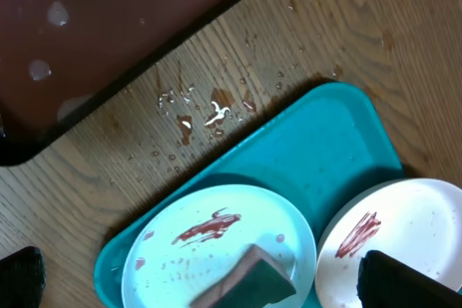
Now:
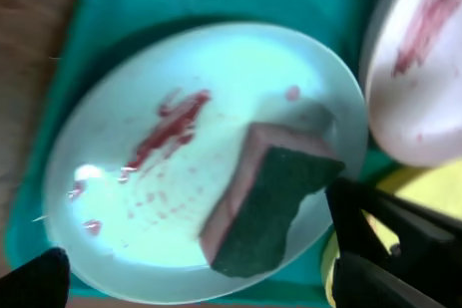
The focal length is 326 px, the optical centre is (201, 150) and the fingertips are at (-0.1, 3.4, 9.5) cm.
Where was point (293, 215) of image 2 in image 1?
out of view
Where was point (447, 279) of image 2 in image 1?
out of view
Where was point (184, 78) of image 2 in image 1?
[232, 204]
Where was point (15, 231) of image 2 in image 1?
[108, 248]
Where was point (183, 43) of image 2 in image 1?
[241, 189]
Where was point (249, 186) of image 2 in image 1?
[240, 279]
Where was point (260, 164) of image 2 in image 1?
[252, 267]
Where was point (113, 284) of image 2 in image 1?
out of view
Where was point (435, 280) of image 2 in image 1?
out of view
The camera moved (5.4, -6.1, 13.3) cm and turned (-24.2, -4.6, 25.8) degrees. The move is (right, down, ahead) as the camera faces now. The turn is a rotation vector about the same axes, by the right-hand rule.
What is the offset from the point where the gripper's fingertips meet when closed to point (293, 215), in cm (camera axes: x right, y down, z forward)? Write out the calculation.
In image 1: out of view, so can't triangulate
Estimated depth: about 19.9 cm
Right of the camera = (x - centre x) * depth / focal length = (293 - 201) * 19.9 / 326 = 5.6 cm
Down from the camera = (y - centre y) * depth / focal length = (215 - 150) * 19.9 / 326 = 4.0 cm
From the fingertips = (right, down, depth) - fingertips = (5.6, 4.0, 19.9) - (-0.1, 3.4, 9.5) = (5.7, 0.6, 10.4) cm
Between the fingers? no
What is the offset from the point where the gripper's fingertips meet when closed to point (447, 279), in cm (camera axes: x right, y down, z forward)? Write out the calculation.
In image 1: out of view, so can't triangulate
Estimated depth: about 14.5 cm
Right of the camera: about 11.1 cm
Down from the camera: about 5.8 cm
From the fingertips = (right, down, depth) - fingertips = (11.1, 5.8, 14.5) - (-0.1, 3.4, 9.5) = (11.2, 2.4, 5.0) cm
Between the fingers? no
